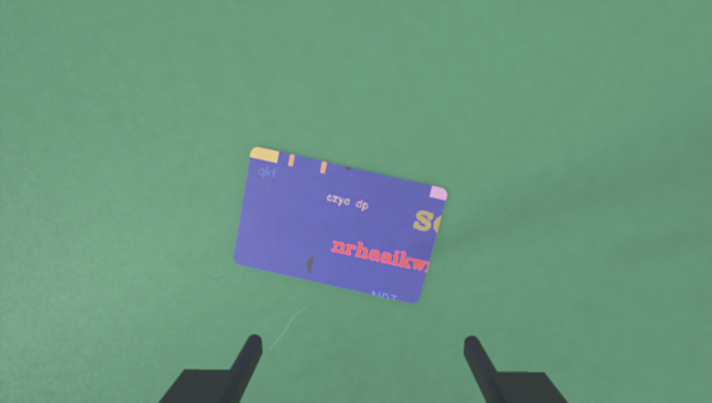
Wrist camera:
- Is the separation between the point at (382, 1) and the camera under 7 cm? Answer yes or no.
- No
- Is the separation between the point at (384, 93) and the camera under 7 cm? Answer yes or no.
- No
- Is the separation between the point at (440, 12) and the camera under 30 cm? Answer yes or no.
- Yes
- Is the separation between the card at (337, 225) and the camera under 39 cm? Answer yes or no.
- Yes
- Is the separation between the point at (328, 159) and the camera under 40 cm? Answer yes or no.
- Yes
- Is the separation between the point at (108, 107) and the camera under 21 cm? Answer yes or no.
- Yes
